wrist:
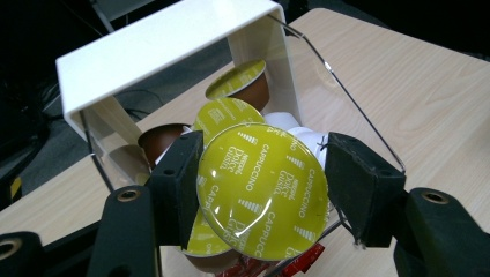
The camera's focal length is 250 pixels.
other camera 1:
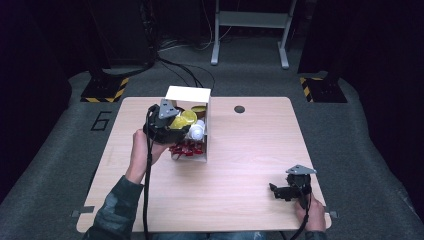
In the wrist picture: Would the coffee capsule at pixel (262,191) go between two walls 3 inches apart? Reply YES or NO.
YES
